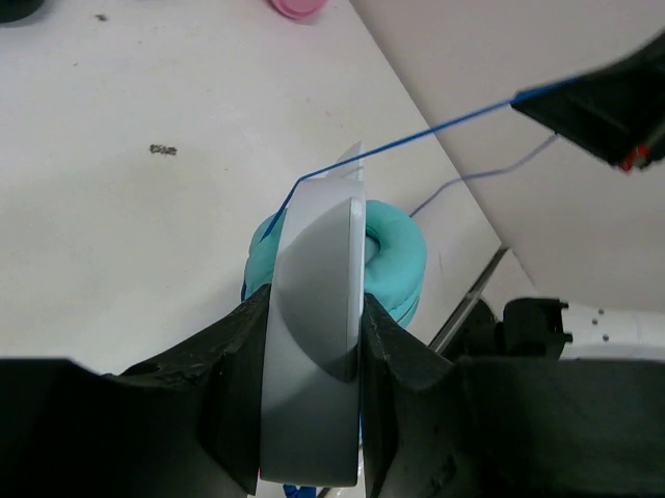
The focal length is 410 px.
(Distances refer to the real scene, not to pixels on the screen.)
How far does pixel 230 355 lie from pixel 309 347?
0.036m

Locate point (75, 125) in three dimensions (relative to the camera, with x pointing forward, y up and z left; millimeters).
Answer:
(386, 122, 246)

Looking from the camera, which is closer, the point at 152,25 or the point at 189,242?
the point at 189,242

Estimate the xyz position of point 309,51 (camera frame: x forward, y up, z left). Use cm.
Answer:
(66.4, 33.0, 3.8)

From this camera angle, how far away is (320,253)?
0.125 m

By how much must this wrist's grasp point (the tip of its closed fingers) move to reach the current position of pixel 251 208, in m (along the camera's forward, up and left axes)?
(0.330, 0.069, 0.088)

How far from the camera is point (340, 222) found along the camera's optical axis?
126 mm

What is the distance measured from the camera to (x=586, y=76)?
28.5 centimetres

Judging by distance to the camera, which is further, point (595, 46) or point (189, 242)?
point (595, 46)

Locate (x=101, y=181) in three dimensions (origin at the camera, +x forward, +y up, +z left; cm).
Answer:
(38.3, 6.8, 21.9)

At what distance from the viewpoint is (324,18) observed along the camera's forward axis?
730mm

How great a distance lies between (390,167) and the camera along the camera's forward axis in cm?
68.7

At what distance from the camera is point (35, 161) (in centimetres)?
35.4

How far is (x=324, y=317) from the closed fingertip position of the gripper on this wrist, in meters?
0.029

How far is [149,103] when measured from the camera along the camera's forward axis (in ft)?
1.457

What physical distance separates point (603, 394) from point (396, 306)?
14.1cm

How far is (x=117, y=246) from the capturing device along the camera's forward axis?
0.371 m

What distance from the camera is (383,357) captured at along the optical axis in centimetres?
8.6

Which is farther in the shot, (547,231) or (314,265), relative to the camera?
(547,231)

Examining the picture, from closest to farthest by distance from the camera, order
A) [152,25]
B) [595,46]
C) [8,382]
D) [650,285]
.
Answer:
[8,382], [152,25], [595,46], [650,285]

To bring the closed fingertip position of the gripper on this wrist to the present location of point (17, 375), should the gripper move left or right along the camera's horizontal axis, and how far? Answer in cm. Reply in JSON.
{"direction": "left", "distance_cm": 2.0}

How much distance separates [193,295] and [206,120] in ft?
0.712

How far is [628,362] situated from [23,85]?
0.484 m

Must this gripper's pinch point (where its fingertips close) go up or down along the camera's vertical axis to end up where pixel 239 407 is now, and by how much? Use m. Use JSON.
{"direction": "down", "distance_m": 0.021}

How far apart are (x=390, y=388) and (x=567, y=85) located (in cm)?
30.9

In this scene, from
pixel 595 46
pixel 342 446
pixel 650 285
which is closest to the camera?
pixel 342 446

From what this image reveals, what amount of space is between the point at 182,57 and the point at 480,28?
0.514 meters
